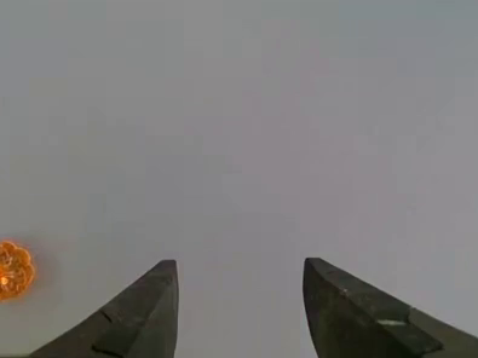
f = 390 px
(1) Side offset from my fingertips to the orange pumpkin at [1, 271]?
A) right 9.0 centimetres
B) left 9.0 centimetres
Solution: B) left 9.0 centimetres
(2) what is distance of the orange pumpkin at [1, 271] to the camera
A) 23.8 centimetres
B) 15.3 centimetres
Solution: B) 15.3 centimetres
